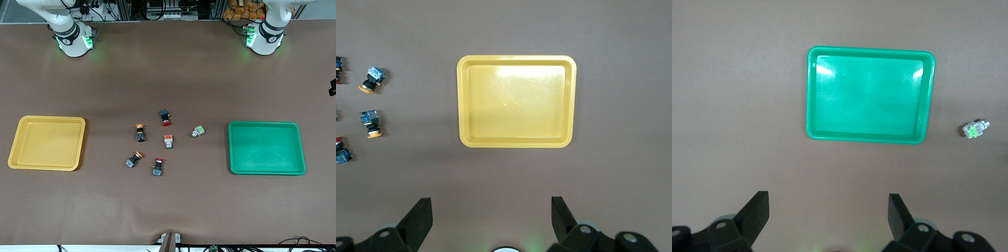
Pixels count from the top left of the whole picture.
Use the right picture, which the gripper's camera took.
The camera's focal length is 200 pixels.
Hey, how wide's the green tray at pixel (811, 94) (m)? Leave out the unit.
0.337
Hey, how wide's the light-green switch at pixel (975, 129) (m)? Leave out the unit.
0.045
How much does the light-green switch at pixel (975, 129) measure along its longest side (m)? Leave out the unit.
0.071
